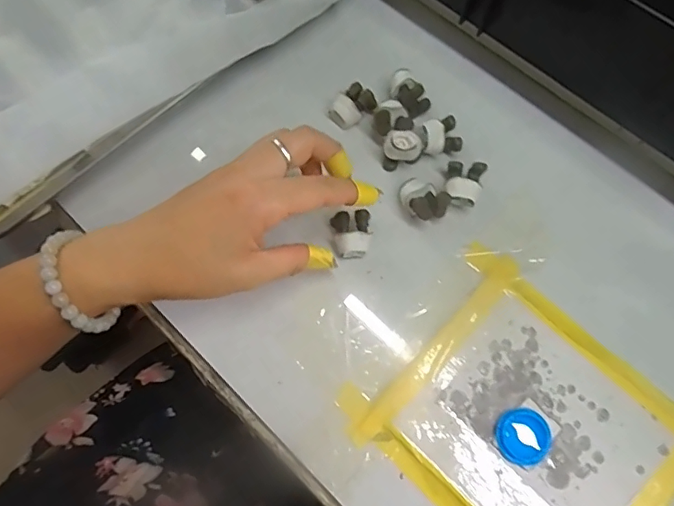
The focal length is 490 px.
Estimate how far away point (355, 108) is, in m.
0.329
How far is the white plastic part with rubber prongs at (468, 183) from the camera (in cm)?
31.8
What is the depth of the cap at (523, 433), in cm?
27.6
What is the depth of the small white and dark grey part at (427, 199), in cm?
31.6
